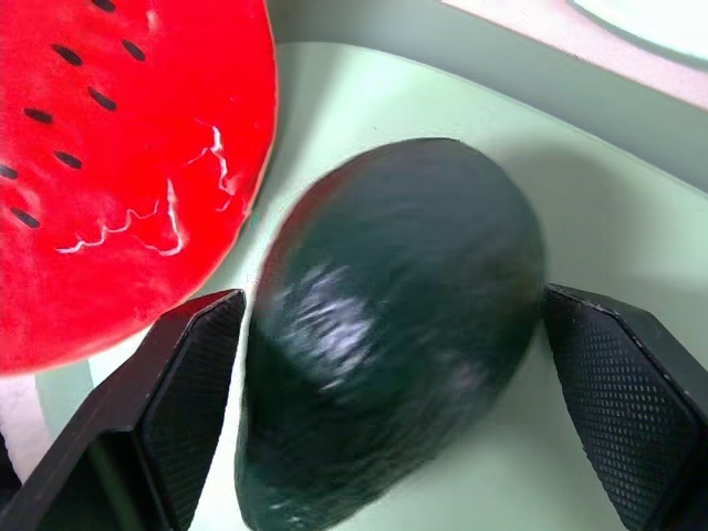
[request] Given the point at (27, 168) and the point at (522, 310), return the one farther from the camera.
[reply] the point at (27, 168)
[request] Which object has the greater depth, the point at (276, 457) or the point at (238, 326)?
[reply] the point at (238, 326)
[request] The point at (136, 398) is how far from the camera?
[reply] approximately 6 cm
[request] Camera-to-point at (470, 352) range?
[reply] approximately 7 cm
[request] How far is the point at (446, 83) from where the picture was taken?
[reply] approximately 12 cm
[request] Taking depth into account, what's the distance between the point at (238, 326) and the point at (522, 310)?
[reply] approximately 6 cm
